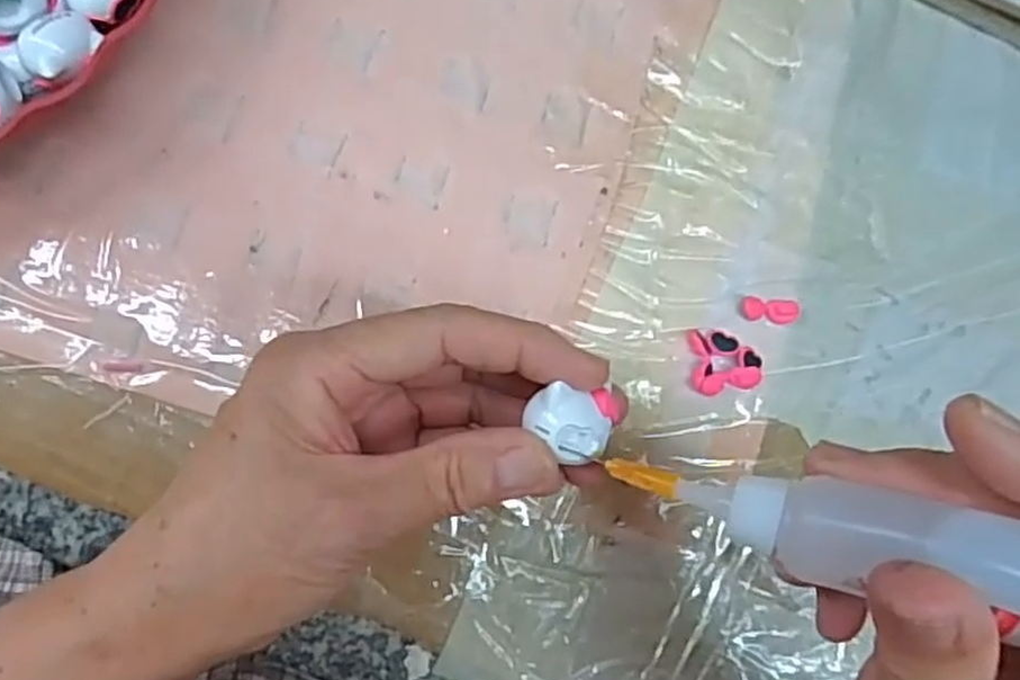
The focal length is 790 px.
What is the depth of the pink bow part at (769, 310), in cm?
31.5
